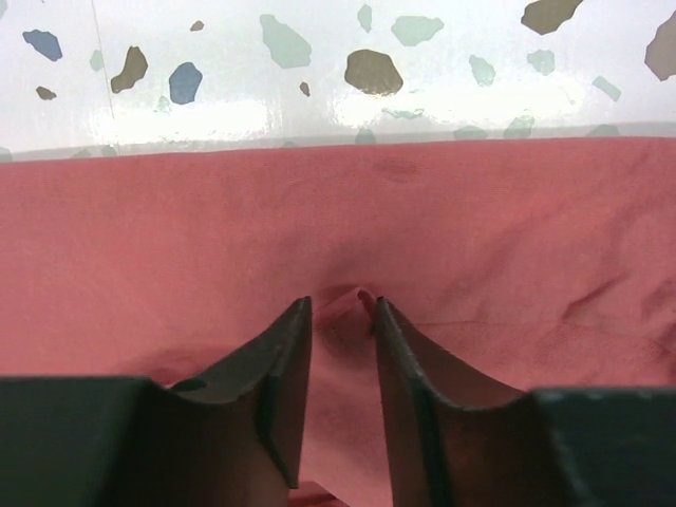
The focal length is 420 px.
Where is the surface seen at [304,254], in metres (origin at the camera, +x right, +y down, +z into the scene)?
(-0.015, -0.002, 0.153)

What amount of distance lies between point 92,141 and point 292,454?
15.0 centimetres

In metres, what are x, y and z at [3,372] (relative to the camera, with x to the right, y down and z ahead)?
(-0.165, 0.054, 0.198)

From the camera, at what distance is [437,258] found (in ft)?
0.497

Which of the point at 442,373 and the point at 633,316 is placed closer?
the point at 442,373

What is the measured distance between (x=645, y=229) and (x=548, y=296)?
1.51 inches

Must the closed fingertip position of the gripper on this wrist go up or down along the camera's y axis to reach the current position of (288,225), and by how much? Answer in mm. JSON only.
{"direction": "up", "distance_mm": 30}

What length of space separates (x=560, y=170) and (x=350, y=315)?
0.089 metres

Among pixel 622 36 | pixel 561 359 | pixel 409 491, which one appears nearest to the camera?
pixel 409 491

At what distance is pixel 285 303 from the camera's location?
15.9cm

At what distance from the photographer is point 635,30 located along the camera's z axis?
0.445 feet

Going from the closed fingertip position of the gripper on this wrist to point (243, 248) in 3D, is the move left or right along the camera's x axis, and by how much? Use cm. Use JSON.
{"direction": "left", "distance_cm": 3.7}

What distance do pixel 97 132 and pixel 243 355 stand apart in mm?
127

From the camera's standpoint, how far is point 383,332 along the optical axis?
0.117m

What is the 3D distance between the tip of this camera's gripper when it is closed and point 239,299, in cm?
4.2

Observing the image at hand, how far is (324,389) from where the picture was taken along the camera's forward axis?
166mm

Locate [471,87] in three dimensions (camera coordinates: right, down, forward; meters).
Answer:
(0.044, -0.061, 0.146)

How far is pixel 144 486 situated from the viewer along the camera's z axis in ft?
0.106

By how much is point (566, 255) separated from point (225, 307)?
0.128 meters

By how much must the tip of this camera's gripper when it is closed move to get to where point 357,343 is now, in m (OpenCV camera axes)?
(0.006, 0.014, 0.011)

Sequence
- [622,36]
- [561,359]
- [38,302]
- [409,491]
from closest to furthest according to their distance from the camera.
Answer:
[409,491] < [622,36] < [561,359] < [38,302]

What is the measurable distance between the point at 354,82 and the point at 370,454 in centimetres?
14.6

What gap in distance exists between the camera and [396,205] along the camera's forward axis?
0.148m

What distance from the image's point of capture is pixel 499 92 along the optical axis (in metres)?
0.145

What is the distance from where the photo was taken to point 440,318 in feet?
0.514

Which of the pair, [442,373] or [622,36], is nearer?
[442,373]

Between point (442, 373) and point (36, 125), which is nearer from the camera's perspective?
point (442, 373)
